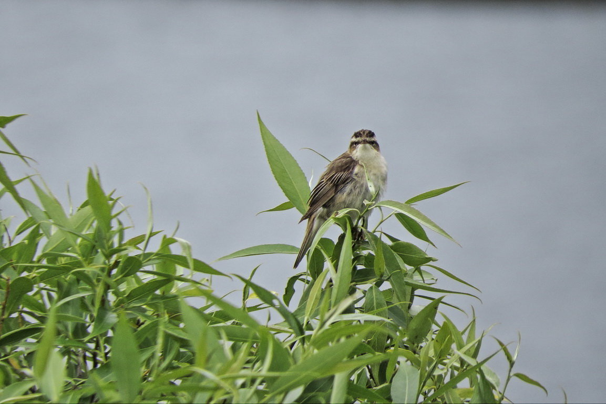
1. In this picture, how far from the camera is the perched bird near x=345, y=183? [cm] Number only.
62.1
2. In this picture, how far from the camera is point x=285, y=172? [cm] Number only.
36.5
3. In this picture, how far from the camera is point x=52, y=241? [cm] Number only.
34.2
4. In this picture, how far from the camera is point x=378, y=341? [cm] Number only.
34.1
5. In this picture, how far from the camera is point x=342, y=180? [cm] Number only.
62.0
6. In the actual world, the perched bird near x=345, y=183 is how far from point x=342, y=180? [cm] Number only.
0.3
